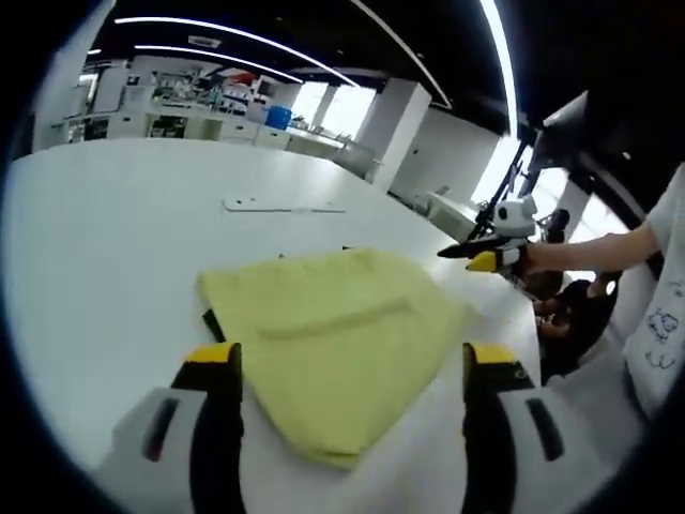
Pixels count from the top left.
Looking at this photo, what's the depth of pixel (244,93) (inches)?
164.2
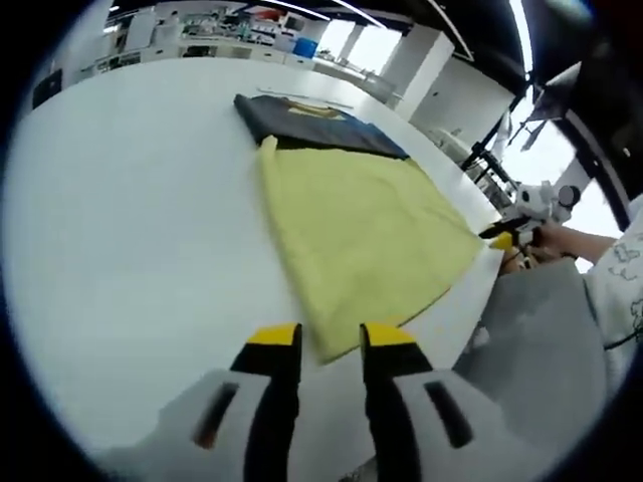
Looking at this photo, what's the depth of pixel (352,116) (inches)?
18.4
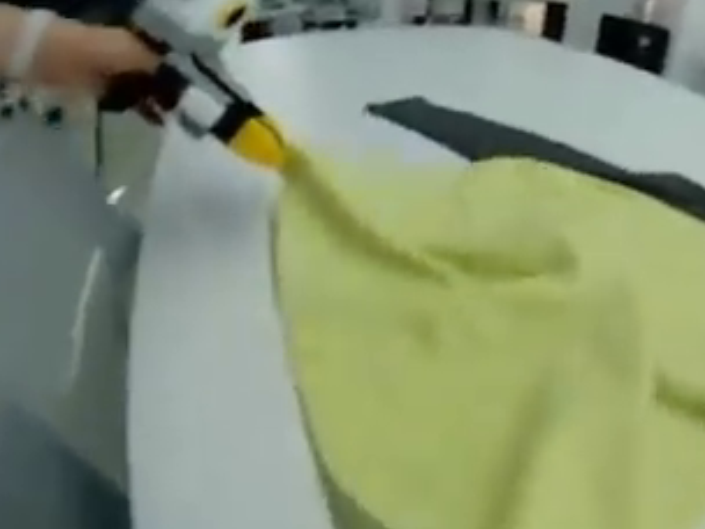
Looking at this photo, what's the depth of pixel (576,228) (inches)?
12.2
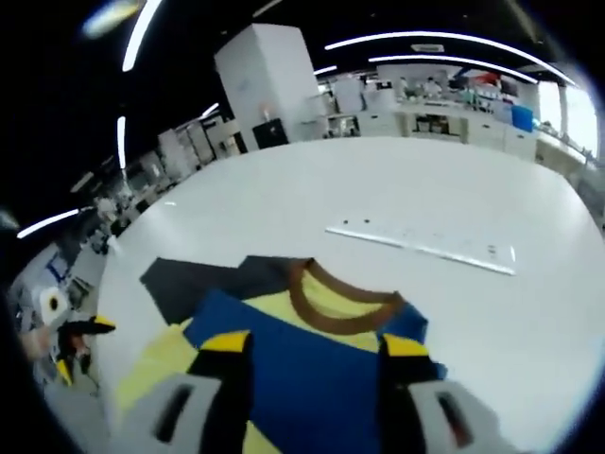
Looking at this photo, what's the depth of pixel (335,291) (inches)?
8.8
